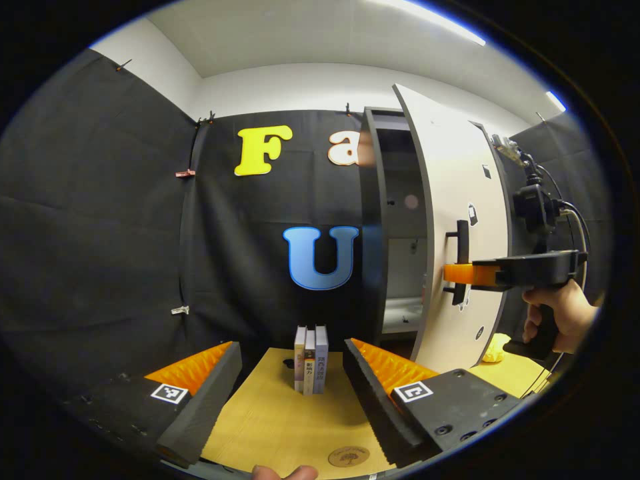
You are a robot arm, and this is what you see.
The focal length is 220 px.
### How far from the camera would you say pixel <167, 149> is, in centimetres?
69.2 cm

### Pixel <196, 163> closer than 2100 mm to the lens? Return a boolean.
True

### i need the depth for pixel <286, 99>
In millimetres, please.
955 mm

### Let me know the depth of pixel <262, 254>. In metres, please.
0.897 m

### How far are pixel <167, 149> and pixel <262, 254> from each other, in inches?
28.3 in

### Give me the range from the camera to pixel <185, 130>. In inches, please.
31.5 in

